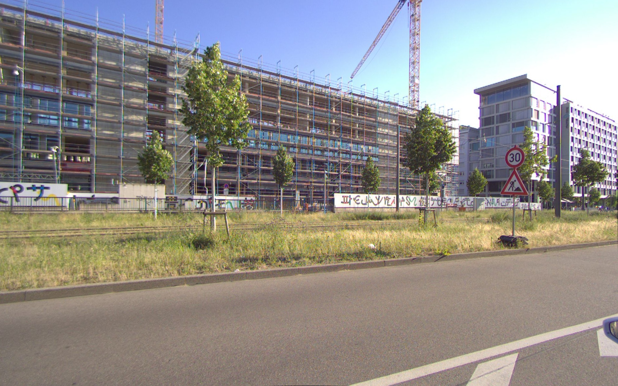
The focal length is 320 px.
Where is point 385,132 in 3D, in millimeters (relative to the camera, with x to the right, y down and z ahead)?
(14361, -11704, 61049)

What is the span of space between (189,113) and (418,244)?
7.66 meters

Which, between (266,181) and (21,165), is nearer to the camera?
(21,165)

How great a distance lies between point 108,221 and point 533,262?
1917 cm

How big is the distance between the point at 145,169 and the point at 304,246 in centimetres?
1783

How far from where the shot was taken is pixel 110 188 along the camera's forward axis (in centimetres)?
3800

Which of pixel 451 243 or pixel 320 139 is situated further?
pixel 320 139

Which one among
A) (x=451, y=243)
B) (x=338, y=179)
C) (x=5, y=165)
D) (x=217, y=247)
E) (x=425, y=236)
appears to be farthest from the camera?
(x=338, y=179)

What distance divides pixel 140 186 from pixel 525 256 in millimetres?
35605

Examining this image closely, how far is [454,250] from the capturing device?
787 centimetres

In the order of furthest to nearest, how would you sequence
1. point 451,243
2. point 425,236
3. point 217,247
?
point 425,236 → point 451,243 → point 217,247

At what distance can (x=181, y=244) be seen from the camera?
8299 mm

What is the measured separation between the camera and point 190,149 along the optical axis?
46682 millimetres

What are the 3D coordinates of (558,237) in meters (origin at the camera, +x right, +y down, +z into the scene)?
(8.22, 1.36, 10.55)

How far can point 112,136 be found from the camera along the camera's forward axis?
36.7 meters

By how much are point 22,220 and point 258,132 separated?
31723 mm

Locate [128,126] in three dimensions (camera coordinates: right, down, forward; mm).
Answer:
(-22553, -8171, 39037)

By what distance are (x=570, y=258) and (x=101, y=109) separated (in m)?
44.6

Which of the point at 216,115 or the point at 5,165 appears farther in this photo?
the point at 5,165

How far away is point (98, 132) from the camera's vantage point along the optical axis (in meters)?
37.3

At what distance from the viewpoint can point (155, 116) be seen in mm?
43002

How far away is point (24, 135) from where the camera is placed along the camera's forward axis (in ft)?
112

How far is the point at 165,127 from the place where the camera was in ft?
136
